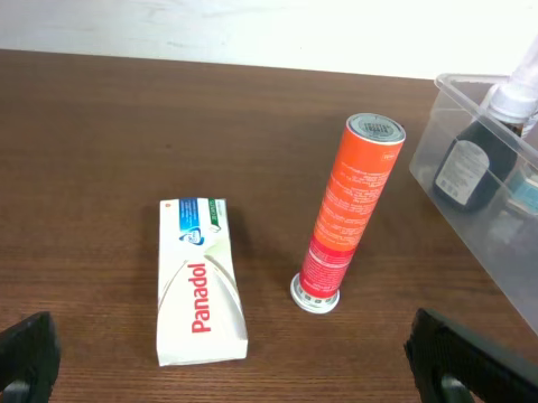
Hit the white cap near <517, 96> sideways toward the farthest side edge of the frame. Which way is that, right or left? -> left
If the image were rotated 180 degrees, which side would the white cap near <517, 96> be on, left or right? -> left
